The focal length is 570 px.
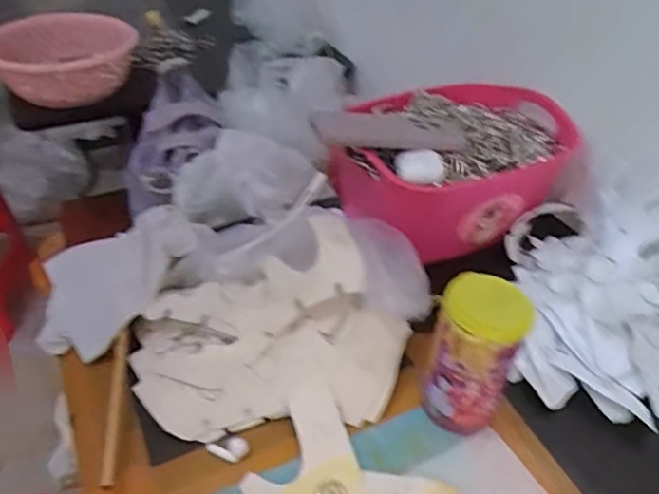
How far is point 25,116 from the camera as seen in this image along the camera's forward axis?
0.905m

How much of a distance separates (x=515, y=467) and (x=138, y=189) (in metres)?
0.875

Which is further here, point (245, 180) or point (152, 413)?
point (245, 180)

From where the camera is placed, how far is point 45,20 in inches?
37.39

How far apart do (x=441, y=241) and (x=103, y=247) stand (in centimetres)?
37.5

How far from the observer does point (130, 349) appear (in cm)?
51.7

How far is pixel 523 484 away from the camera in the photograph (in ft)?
1.456

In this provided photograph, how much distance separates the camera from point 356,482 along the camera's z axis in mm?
443

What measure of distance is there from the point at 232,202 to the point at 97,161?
156.4 centimetres

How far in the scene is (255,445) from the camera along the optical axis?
46.9 centimetres

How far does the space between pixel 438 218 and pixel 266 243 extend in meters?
0.182

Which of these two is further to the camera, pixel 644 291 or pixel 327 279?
pixel 644 291

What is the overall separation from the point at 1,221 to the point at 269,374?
5.045ft

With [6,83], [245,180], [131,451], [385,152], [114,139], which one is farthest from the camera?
[114,139]

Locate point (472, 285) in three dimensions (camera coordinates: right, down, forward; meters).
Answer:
(0.111, 0.030, 0.439)

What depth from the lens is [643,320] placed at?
0.548m

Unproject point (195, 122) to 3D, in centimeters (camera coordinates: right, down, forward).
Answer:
(-20.2, -18.8, 85.0)

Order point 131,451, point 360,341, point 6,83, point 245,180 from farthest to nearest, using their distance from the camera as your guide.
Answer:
point 6,83 → point 245,180 → point 360,341 → point 131,451

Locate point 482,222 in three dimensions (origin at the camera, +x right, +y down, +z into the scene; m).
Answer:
(0.170, -0.027, 0.628)

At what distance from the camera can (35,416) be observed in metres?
1.168

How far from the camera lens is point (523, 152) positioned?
2.050ft
